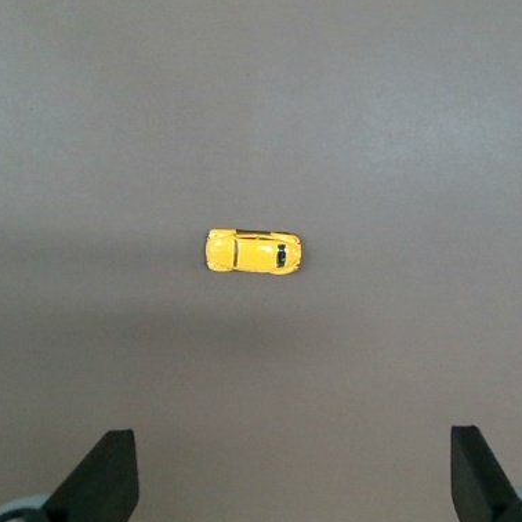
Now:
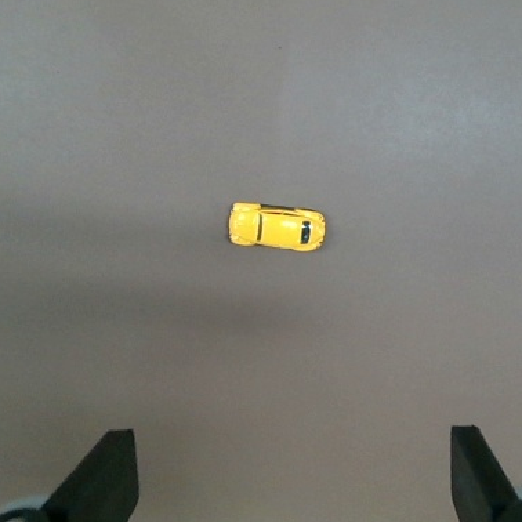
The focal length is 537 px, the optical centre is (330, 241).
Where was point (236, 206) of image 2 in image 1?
[212, 233]
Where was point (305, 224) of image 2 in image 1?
[281, 247]
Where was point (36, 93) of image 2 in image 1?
[11, 130]
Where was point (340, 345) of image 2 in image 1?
[323, 366]
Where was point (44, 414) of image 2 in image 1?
[31, 449]
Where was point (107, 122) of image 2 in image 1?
[81, 155]
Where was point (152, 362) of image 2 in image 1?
[136, 392]
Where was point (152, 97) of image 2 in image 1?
[125, 129]
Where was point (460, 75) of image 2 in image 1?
[427, 92]
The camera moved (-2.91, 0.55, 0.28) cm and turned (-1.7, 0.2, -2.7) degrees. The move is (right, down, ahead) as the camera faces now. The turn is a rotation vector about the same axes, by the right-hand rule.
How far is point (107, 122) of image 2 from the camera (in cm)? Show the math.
Match in image 1: (81, 155)
Lens distortion: small
Without the rotation = (81, 155) rotated by (1.7, -0.2, 2.7) degrees = (82, 127)
Shift in x = 82 - 107 = -25 px
Pixels from centre = 82 - 330 = -248 px
Depth = (focal length × move right - pixels from centre × move ahead) / shift = (537 × (-2.91) - (-248) × 0.28) / (-25) = (-1562.67 - (-69.44)) / (-25) = -1493.23 / (-25) = 59.7 cm
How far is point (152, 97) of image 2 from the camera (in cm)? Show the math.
Match in image 1: (125, 129)
Lens distortion: small
Without the rotation = (125, 129) rotated by (1.7, -0.2, 2.7) degrees = (127, 102)
Shift in x = 127 - 152 = -25 px
Pixels from centre = 127 - 330 = -203 px
Depth = (focal length × move right - pixels from centre × move ahead) / shift = (537 × (-2.91) - (-203) × 0.28) / (-25) = (-1562.67 - (-56.84)) / (-25) = -1505.83 / (-25) = 60.2 cm
